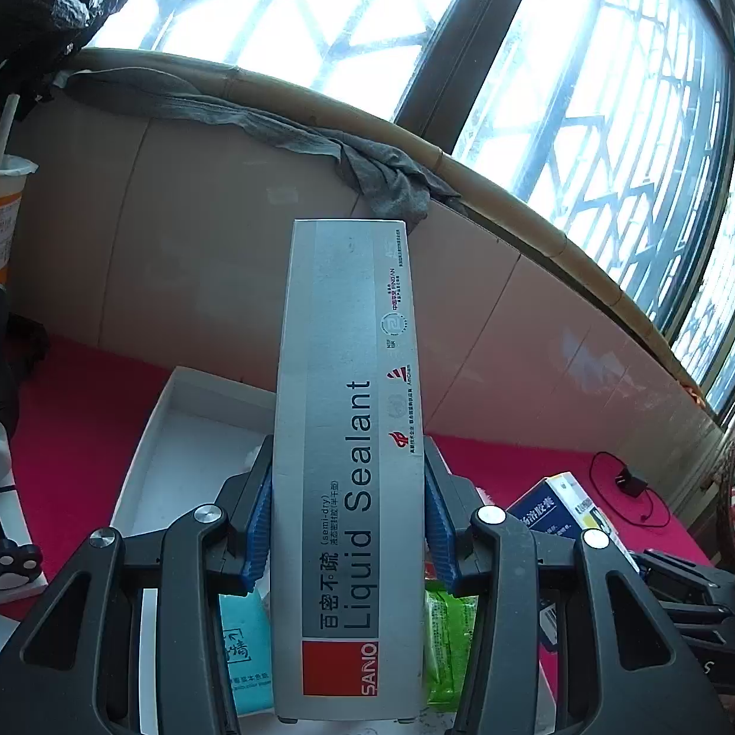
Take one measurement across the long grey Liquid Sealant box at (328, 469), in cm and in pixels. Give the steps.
True span ≈ 4.2 cm
Edge pixels: (272, 469), (423, 469)
Apparent span = 423 - 272 = 151 px
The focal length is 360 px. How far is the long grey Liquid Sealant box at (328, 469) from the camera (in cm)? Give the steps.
Depth = focal length · true span / apparent span = 360 · 4.2 / 151 = 10.0 cm
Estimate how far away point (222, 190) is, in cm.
26.8
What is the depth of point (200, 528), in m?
0.072
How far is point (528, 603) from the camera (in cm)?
5.0
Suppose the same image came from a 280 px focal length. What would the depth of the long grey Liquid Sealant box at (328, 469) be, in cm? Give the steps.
Depth = focal length · true span / apparent span = 280 · 4.2 / 151 = 7.8 cm
